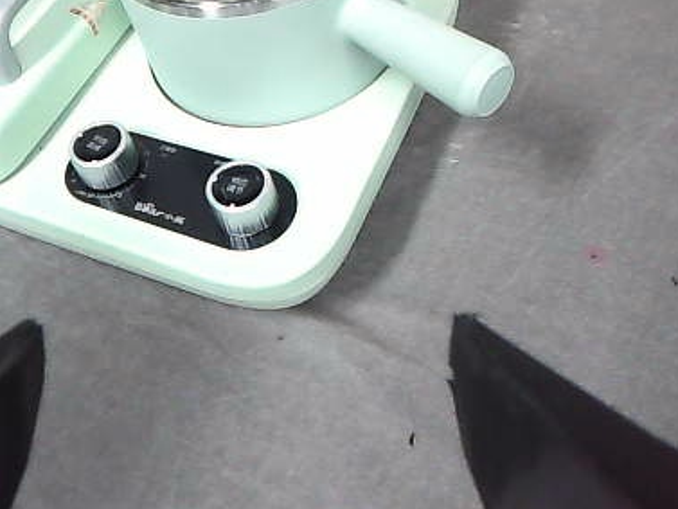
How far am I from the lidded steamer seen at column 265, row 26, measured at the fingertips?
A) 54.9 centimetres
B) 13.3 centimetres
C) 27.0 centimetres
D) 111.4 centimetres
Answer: C) 27.0 centimetres
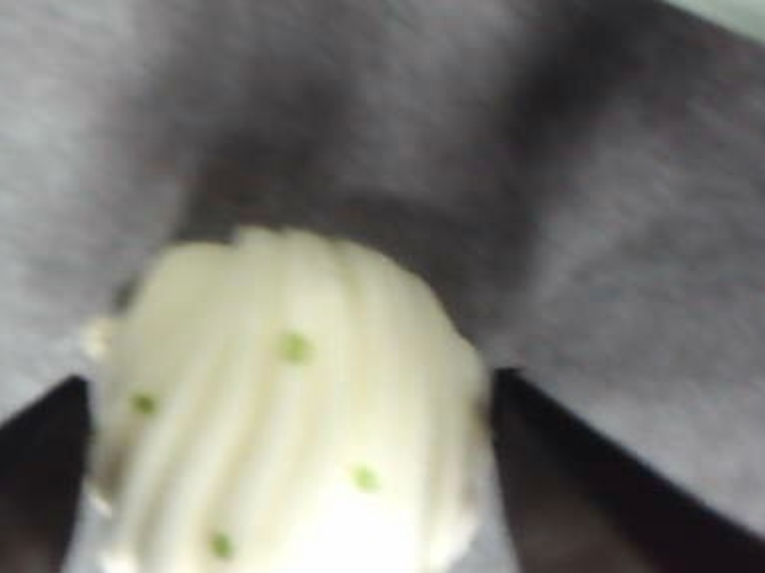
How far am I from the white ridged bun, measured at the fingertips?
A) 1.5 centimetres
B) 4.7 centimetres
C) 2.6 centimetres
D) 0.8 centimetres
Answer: C) 2.6 centimetres
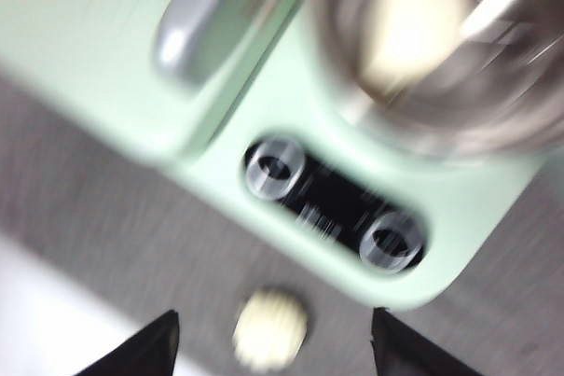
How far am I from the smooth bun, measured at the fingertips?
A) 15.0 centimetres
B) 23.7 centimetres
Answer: A) 15.0 centimetres
